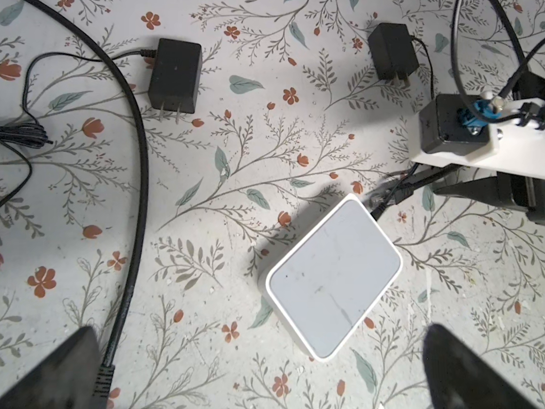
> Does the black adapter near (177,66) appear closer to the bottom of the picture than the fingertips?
no
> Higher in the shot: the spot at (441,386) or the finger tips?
the finger tips
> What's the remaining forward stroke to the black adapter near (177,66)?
about 20.1 centimeters
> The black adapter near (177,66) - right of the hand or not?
no
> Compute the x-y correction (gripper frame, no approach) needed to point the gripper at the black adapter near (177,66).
left 6.2 centimeters, up 3.1 centimeters
